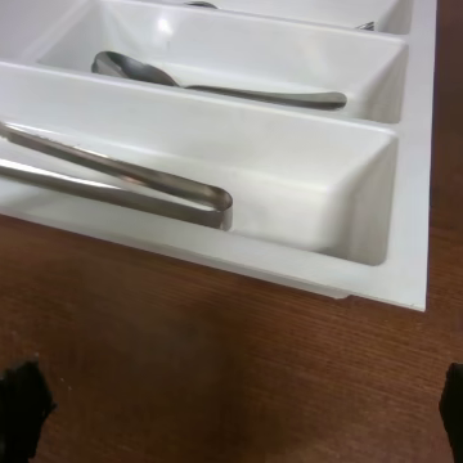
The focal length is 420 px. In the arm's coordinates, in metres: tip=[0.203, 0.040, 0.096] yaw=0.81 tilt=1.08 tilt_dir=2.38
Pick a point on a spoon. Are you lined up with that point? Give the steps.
Spoon: at (113, 64)
Where the gripper would land if it went straight down: (239, 462)
Gap right in the image ≈ -0.097 m
Gap up in the image ≈ 0.257 m
Image right, in the arm's axes = (cos(yaw), sin(yaw)) = (cos(0.81), sin(0.81)) = (0.689, 0.724)
Image up, in the arm's axes = (-sin(yaw), cos(yaw)) = (-0.724, 0.689)
Move = gap right · image right + gap up · image up = -0.097 · (0.689, 0.724) + 0.257 · (-0.724, 0.689) = (-0.253, 0.107) m
Goal = tip + move = (0.203, 0.040) + (-0.253, 0.107) = (-0.050, 0.147) m
Distance to move = √((-0.253)² + 0.107²) = 0.275 m
Lined up (within 0.02 m)? 0.275 ≥ 0.02, so no
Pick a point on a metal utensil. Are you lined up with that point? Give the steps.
Metal utensil: at (206, 194)
Where the gripper would land if it went straight down: (239, 462)
Gap right in the image ≈ -0.022 m
Gap up in the image ≈ 0.146 m
Image right, in the arm's axes = (cos(yaw), sin(yaw)) = (cos(0.81), sin(0.81)) = (0.689, 0.724)
Image up, in the arm's axes = (-sin(yaw), cos(yaw)) = (-0.724, 0.689)
Move = gap right · image right + gap up · image up = -0.022 · (0.689, 0.724) + 0.146 · (-0.724, 0.689) = (-0.121, 0.085) m
Goal = tip + move = (0.203, 0.040) + (-0.121, 0.085) = (0.082, 0.125) m
Distance to move = √((-0.121)² + 0.085²) = 0.148 m
Lined up (within 0.02 m)? 0.148 ≥ 0.02, so no
